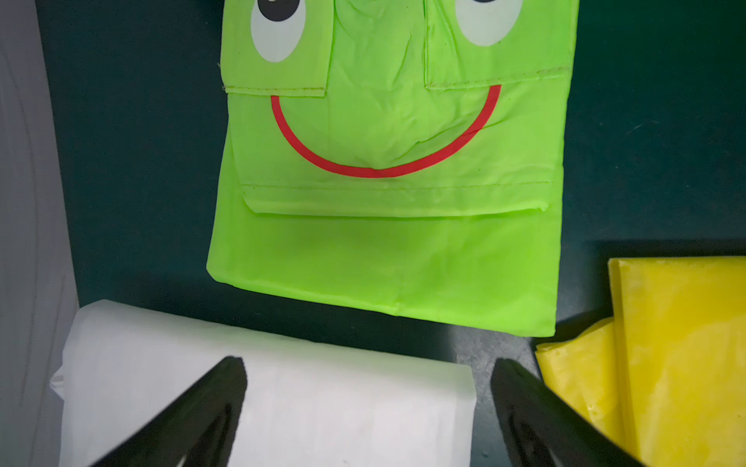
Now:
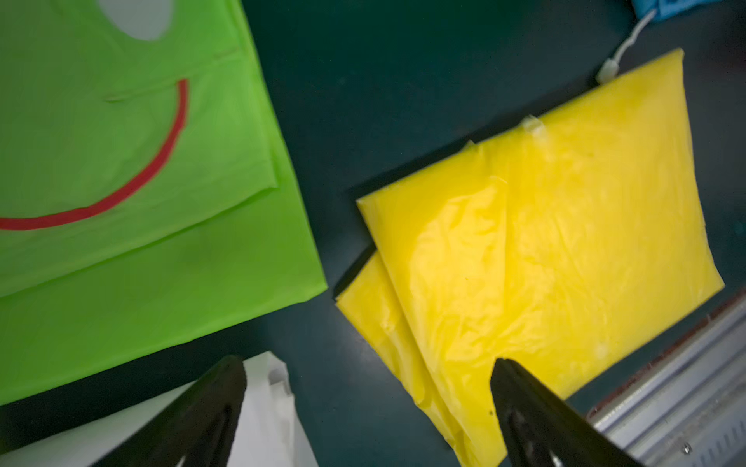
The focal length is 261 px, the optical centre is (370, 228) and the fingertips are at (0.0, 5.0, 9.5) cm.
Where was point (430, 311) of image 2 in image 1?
[670, 425]
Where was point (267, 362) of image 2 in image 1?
[474, 379]
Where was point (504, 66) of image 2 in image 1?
out of view
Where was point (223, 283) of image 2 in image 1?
[451, 280]
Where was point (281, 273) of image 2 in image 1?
[512, 297]
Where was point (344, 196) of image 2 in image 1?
[588, 247]
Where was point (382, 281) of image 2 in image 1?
[605, 355]
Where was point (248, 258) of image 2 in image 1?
[485, 268]
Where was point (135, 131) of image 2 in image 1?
[438, 119]
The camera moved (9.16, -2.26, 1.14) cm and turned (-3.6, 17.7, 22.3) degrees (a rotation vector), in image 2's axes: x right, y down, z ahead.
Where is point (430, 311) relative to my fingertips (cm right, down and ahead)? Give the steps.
Same point in image 1: (670, 425)
Lens distortion: small
Without the rotation = (670, 425) rotated by (3.6, -17.7, -22.3) degrees = (556, 277)
Disparity in x = 556 - 430 = 126 px
Pixels from centre = 556 - 370 = 186 px
Depth = (focal length * move right - pixels from centre * move ahead) / disparity = (261 * 9.16 - 186 * 1.14) / 126 = (2390.76 - 212.04) / 126 = 2178.72 / 126 = 17.3 cm
Right of the camera: about 4.0 cm
Down from the camera: about 5.1 cm
Offset = (right, down, depth) - fingertips = (4.0, 5.1, 17.3) - (0.0, 5.0, 9.5) = (4.0, 0.1, 7.8) cm
If I closed now, would that point be between the fingertips? no
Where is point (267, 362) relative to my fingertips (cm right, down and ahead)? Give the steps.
Same point in image 1: (474, 379)
Lens distortion: small
Without the rotation = (474, 379) rotated by (3.6, -17.7, -22.3) degrees = (428, 316)
Disparity in x = 428 - 267 = 161 px
Pixels from centre = 428 - 370 = 58 px
Depth = (focal length * move right - pixels from centre * move ahead) / disparity = (261 * 9.16 - 58 * 1.14) / 161 = (2390.76 - 66.12) / 161 = 2324.64 / 161 = 14.4 cm
Right of the camera: about -5.7 cm
Down from the camera: about 6.9 cm
Offset = (right, down, depth) - fingertips = (-5.7, 6.9, 14.4) - (0.0, 5.0, 9.5) = (-5.7, 1.9, 4.9) cm
If I closed now, would that point be between the fingertips? no
